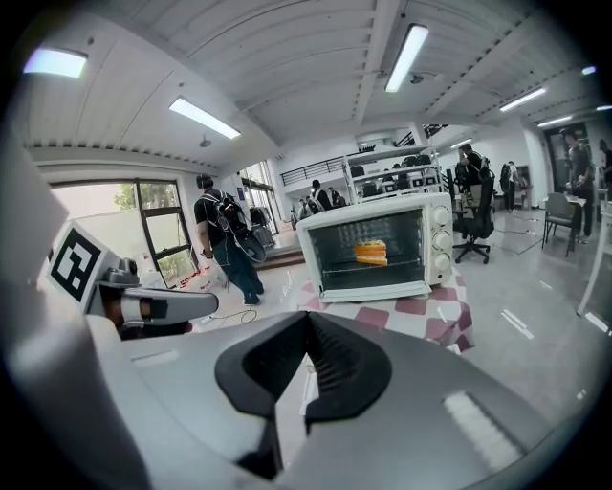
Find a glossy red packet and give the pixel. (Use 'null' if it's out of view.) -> null
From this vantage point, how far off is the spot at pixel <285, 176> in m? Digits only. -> 5.39
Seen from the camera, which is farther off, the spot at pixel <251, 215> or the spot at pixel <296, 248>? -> spot at pixel <251, 215>
